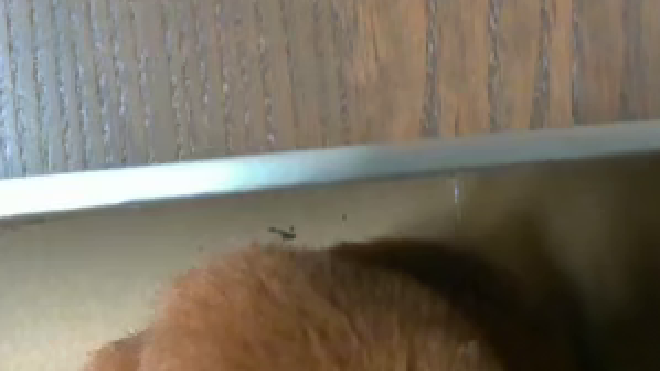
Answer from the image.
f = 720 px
Q1. camera to the surface at <444, 93> distance pls
[m] Format: JSON
A1. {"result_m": 0.16}

Q2. Tell me how far into the scene the surface at <325, 215> sits, measured from the camera. [m] Format: JSON
A2. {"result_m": 0.15}

Q3. Estimate depth: the surface at <550, 115>. [m] Format: JSON
A3. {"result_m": 0.17}

Q4. What's the spatial distance between the surface at <325, 215> and the surface at <62, 142>? [m] Format: JSON
A4. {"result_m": 0.05}

Q5. the depth at the surface at <394, 54>? [m] Format: JSON
A5. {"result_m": 0.16}

Q6. depth of the surface at <347, 40>
[m] Format: JSON
A6. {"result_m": 0.16}

Q7. Roughly how far is the surface at <394, 54> from the surface at <208, 157> in the actual scene? [m] Format: JSON
A7. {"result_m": 0.05}

